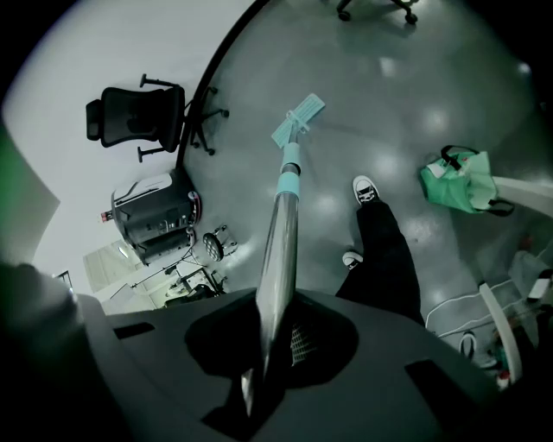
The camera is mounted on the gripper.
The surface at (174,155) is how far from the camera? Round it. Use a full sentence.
Seen from the camera, the surface at (174,155) lies at a depth of 1.42 m.
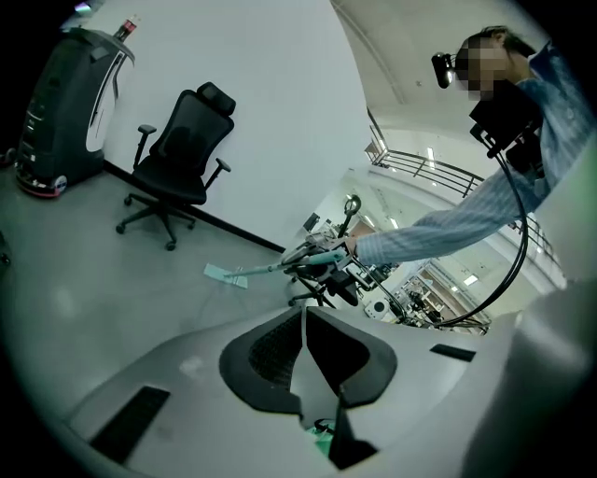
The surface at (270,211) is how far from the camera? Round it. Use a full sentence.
Seen from the camera, the surface at (270,211) lies at a depth of 1.64 m.
